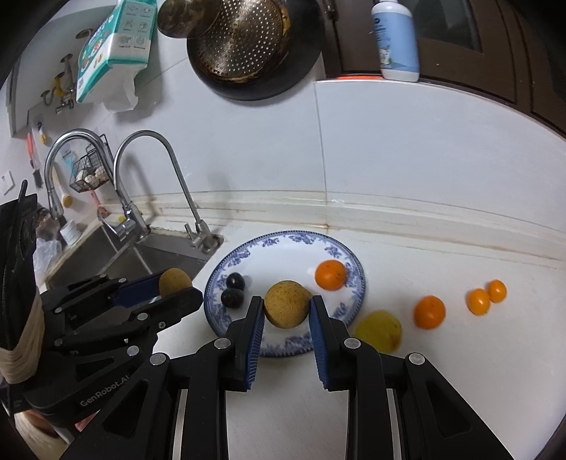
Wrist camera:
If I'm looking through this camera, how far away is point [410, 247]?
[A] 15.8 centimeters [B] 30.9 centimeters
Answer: B
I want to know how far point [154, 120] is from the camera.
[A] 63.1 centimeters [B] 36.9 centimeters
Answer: B
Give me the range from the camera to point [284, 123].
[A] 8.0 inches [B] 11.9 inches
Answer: B
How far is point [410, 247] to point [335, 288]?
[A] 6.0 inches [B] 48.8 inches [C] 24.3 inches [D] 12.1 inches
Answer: A
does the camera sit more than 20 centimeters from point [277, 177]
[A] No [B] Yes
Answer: B
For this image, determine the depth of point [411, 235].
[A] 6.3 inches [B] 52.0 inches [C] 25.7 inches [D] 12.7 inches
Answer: D
